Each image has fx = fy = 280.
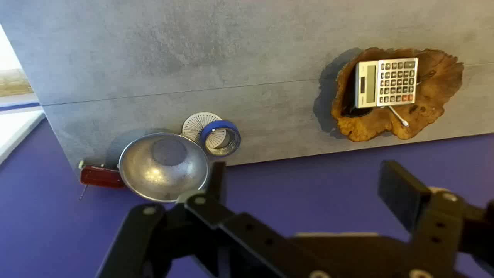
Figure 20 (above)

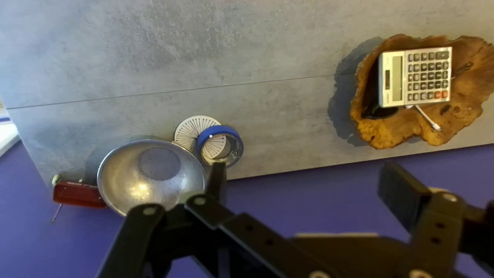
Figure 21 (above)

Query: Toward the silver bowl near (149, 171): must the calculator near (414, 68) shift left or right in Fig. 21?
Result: left
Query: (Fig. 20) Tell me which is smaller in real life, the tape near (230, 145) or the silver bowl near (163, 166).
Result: the tape
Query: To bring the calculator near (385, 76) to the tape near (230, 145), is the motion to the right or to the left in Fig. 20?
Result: left
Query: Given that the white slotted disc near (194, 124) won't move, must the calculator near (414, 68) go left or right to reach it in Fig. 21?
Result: left
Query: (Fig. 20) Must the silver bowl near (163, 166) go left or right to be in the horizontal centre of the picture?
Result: right
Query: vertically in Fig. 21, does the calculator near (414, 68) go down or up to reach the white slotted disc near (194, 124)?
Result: down
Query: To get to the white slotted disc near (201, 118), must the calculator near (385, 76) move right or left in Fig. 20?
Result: left
